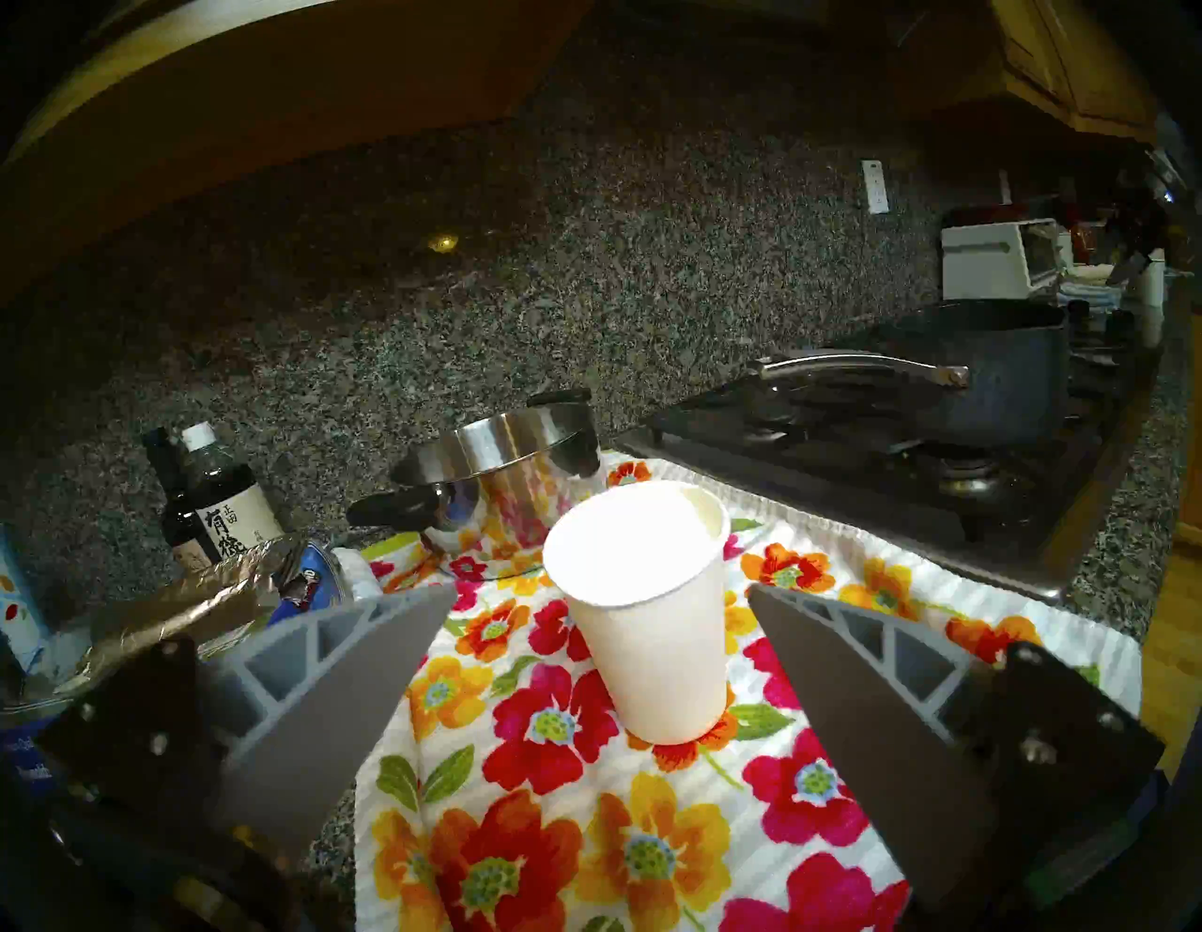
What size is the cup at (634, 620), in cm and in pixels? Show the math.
Physical size ≈ 12.3 cm
Edges: (631, 732), (638, 483)
Apparent size = √((638 − 631)² + (732 − 483)²) = 249 px
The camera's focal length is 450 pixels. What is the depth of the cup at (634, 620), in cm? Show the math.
Depth = focal length × physical size / apparent size = 450 × 12.3 / 249 = 22.2 cm
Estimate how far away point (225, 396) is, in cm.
46.9
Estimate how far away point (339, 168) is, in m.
0.467
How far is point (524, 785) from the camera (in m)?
0.206
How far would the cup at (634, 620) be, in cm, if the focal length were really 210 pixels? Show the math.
Depth = focal length × physical size / apparent size = 210 × 12.3 / 249 = 10.4 cm
